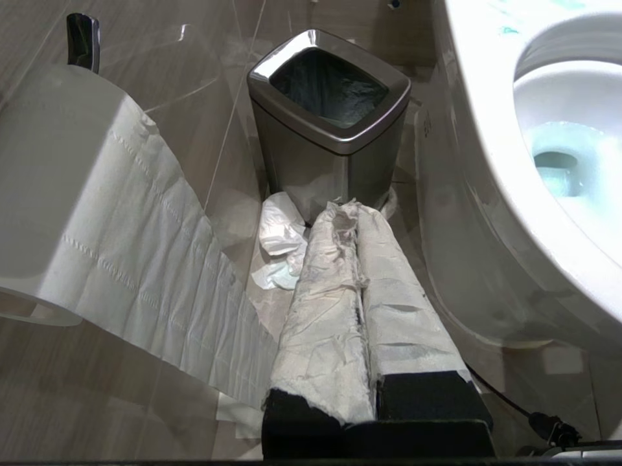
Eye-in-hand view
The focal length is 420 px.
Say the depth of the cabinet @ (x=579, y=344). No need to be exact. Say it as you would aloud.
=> No cabinet visible.
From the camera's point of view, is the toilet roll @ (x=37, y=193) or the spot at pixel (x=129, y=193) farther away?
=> The spot at pixel (x=129, y=193).
